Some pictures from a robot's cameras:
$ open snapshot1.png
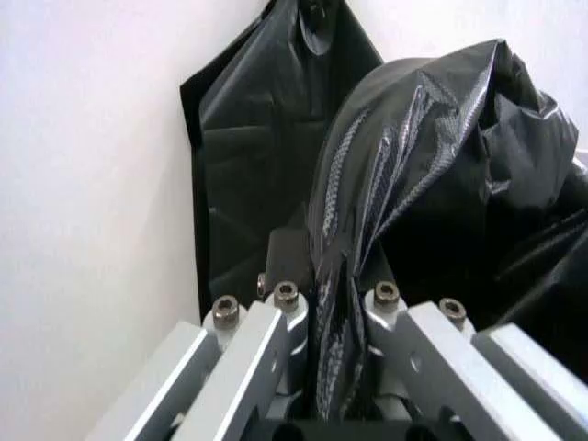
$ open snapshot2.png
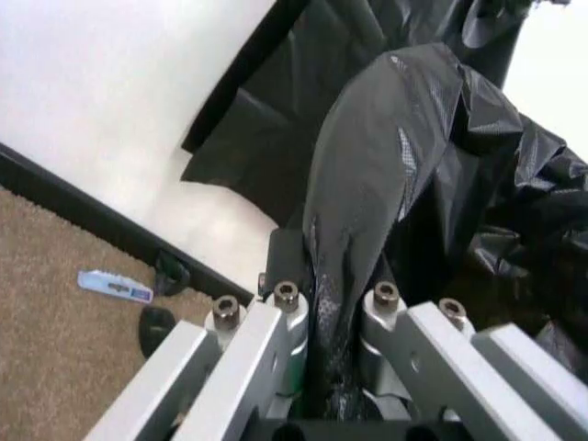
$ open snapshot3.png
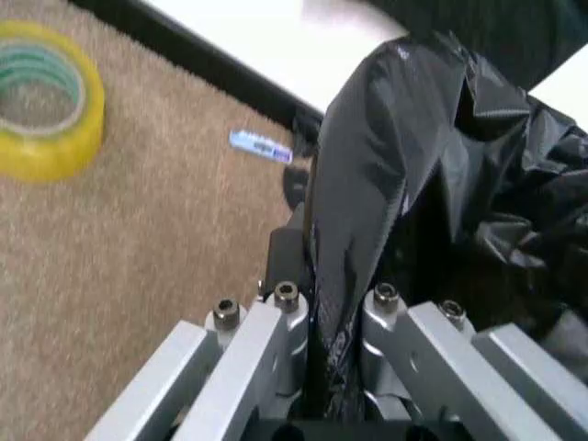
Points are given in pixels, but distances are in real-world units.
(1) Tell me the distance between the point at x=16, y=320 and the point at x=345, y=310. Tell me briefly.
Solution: About 330 mm, straight-line.
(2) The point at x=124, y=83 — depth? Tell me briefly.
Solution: 388 mm from the camera.
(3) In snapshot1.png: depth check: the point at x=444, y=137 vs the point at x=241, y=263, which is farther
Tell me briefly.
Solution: Farther: the point at x=241, y=263
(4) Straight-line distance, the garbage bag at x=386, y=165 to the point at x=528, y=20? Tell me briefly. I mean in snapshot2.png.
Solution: About 374 mm, straight-line.
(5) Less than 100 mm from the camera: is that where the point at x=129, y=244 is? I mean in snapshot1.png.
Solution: No.
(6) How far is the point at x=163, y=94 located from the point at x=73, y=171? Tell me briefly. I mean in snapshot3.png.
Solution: Straight line: 138 mm.
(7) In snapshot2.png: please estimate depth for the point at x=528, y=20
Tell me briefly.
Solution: Roughly 341 mm from the viewpoint.
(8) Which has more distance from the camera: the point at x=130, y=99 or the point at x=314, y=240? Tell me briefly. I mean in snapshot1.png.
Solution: I think the point at x=130, y=99.
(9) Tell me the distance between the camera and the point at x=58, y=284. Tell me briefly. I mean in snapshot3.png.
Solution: Its depth is about 299 mm.
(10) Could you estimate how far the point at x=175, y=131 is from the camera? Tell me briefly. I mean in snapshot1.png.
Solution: That's 320 mm.
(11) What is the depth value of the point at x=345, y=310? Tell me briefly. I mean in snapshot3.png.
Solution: 92 mm.
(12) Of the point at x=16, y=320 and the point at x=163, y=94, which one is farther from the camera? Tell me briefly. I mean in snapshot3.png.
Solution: The point at x=163, y=94 is deeper.
